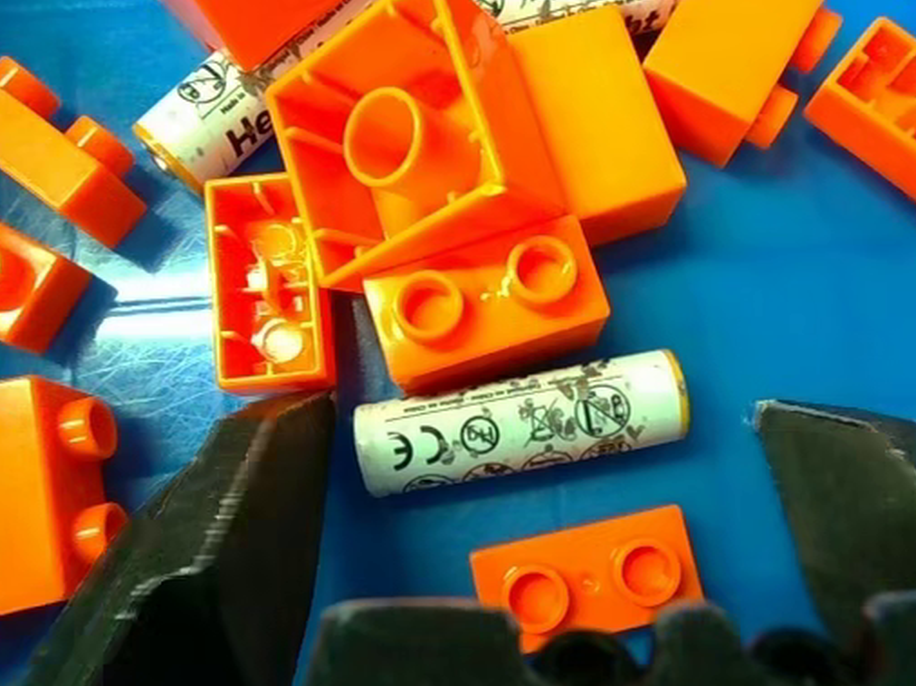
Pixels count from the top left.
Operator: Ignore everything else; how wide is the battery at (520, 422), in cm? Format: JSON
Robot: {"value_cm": 1.2}
